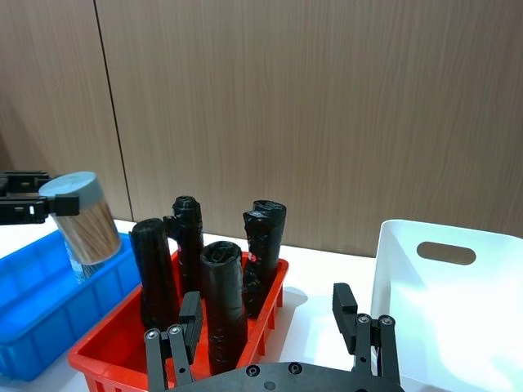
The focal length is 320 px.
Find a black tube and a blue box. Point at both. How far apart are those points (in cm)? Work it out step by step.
Black tube: pixel (160, 306), depth ≈ 39.3 cm
Blue box: pixel (47, 310), depth ≈ 37.9 cm
Difference across the image ≈ 13.0 cm
Depth difference = 39.3 − 37.9 = 1.4 cm
Total distance = √(difference across the image² + depth difference²) = √(13.0² + 1.4²) = 13.1 cm
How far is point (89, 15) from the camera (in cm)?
61.2
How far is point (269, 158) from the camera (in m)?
0.605
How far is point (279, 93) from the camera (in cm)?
55.8
